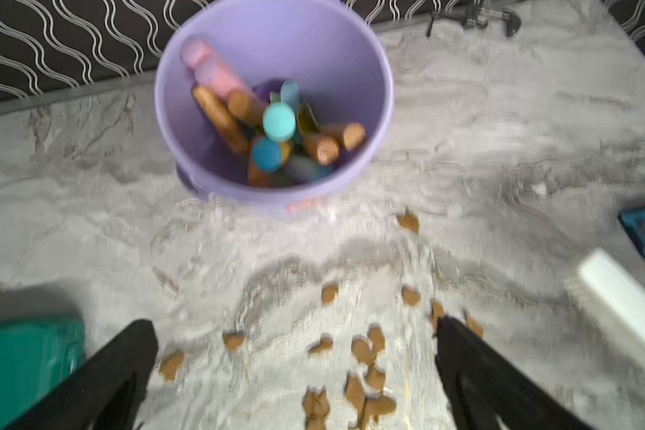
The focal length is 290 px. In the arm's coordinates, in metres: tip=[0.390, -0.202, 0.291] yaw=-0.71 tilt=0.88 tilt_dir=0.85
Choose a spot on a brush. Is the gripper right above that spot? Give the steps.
Brush: pixel (642, 328)
Spot straight below the gripper: (297, 316)
Offset right in the picture ≈ 0.257 m
Offset up in the picture ≈ -0.006 m
Picture right, in the arm's axes = (cos(yaw), sin(yaw)) = (cos(-0.71), sin(-0.71)) = (0.758, -0.652)
Picture up, in the arm's axes = (-sin(yaw), cos(yaw)) = (0.652, 0.758)
Move = offset right × picture right + offset up × picture up = 0.257 × (0.758, -0.652) + (-0.006) × (0.652, 0.758) = (0.191, -0.172) m
Target = tip + move = (0.390, -0.202) + (0.191, -0.172) = (0.581, -0.374) m
Distance to move = √(0.191² + (-0.172)²) = 0.257 m
Lined up (within 0.02 m)? 0.257 ≥ 0.02, so no
